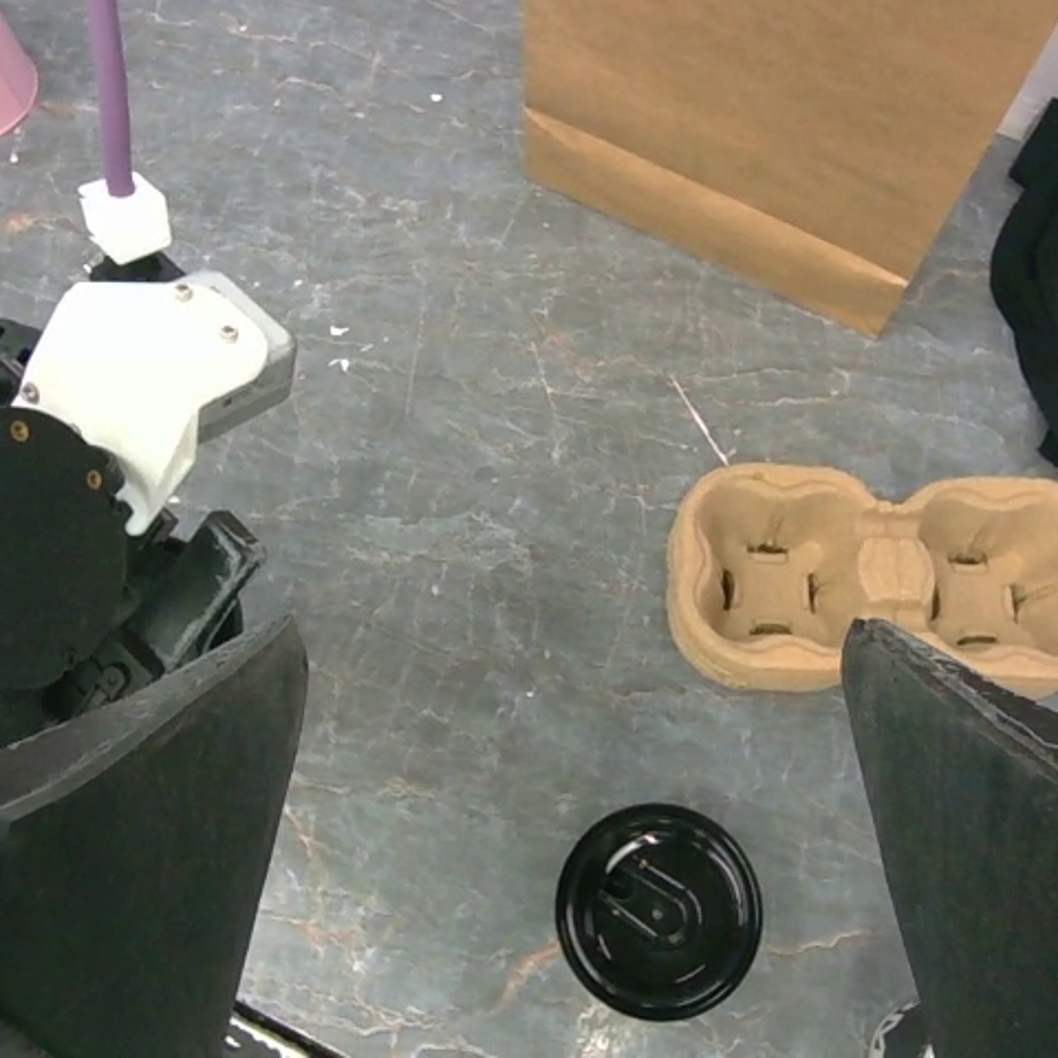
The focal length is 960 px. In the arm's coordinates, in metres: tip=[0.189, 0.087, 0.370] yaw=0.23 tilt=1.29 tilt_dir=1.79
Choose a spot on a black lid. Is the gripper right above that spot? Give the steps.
Black lid: at (660, 893)
Going straight down, the gripper lands at: (557, 846)
Offset right in the picture ≈ 0.046 m
Offset up in the picture ≈ -0.025 m
Picture right, in the arm's axes = (cos(yaw), sin(yaw)) = (cos(0.23), sin(0.23)) = (0.974, 0.228)
Picture up, in the arm's axes = (-sin(yaw), cos(yaw)) = (-0.228, 0.974)
Move = offset right × picture right + offset up × picture up = 0.046 × (0.974, 0.228) + (-0.025) × (-0.228, 0.974) = (0.051, -0.014) m
Target = tip + move = (0.189, 0.087) + (0.051, -0.014) = (0.240, 0.073) m
Distance to move = √(0.051² + (-0.014)²) = 0.053 m
Lined up (within 0.02 m)? 0.053 ≥ 0.02, so no
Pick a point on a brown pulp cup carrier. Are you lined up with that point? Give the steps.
Brown pulp cup carrier: at (973, 563)
Going straight down, the gripper lands at: (557, 846)
Offset right in the picture ≈ 0.221 m
Offset up in the picture ≈ 0.141 m
Picture right, in the arm's axes = (cos(yaw), sin(yaw)) = (cos(0.23), sin(0.23)) = (0.974, 0.228)
Picture up, in the arm's axes = (-sin(yaw), cos(yaw)) = (-0.228, 0.974)
Move = offset right × picture right + offset up × picture up = 0.221 × (0.974, 0.228) + 0.141 × (-0.228, 0.974) = (0.183, 0.188) m
Target = tip + move = (0.189, 0.087) + (0.183, 0.188) = (0.372, 0.275) m
Distance to move = √(0.183² + 0.188²) = 0.262 m
Lined up (within 0.02 m)? 0.262 ≥ 0.02, so no
